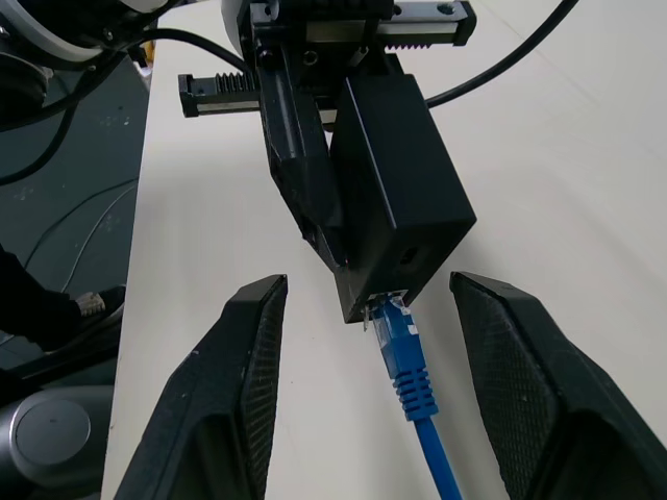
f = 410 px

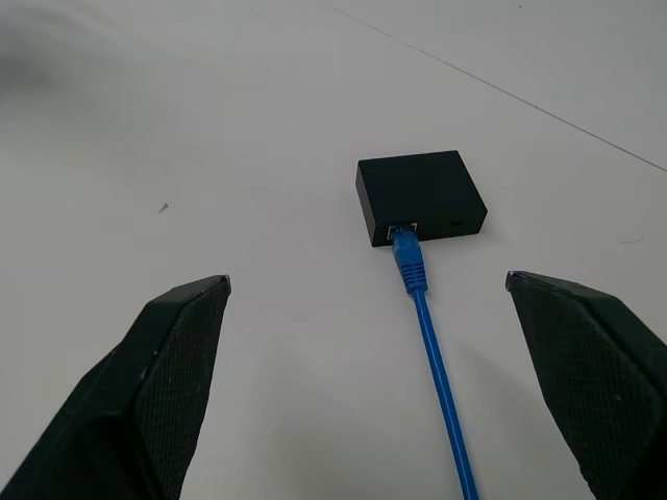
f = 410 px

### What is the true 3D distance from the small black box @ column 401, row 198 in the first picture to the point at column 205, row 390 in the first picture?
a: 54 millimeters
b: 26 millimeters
a

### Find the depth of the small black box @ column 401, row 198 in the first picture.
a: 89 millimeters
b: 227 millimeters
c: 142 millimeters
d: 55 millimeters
a

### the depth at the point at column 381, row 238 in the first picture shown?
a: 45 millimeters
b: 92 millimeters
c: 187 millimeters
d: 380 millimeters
b

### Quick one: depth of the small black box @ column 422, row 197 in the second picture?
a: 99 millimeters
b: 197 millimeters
b

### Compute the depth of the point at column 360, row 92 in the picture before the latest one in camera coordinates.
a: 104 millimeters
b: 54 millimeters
a

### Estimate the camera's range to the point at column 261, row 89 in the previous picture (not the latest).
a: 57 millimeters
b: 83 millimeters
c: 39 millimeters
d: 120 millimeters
d

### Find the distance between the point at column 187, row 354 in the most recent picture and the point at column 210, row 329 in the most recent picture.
16 millimeters

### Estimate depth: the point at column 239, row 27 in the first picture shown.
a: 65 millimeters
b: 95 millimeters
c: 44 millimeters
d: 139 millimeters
d

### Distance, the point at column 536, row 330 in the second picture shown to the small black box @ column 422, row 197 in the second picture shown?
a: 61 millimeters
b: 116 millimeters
b

